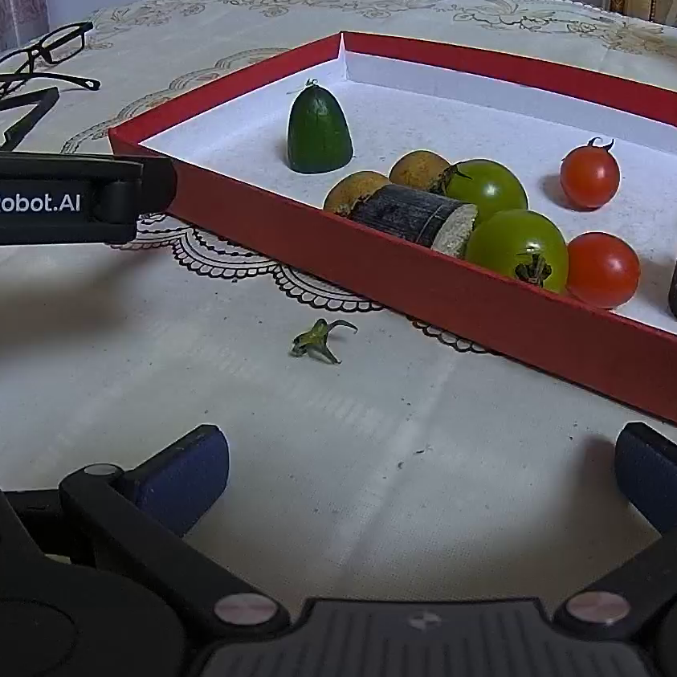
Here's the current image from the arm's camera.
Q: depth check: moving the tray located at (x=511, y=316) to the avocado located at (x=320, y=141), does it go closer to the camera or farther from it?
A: Farther
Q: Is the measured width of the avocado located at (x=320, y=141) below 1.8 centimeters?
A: No
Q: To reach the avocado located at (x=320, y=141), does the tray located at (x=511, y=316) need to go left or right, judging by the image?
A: Left
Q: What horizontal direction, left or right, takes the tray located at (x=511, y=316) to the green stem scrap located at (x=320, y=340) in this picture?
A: Left
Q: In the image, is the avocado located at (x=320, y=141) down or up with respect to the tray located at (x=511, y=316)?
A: Up
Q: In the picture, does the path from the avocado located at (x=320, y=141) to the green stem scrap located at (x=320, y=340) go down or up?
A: Down
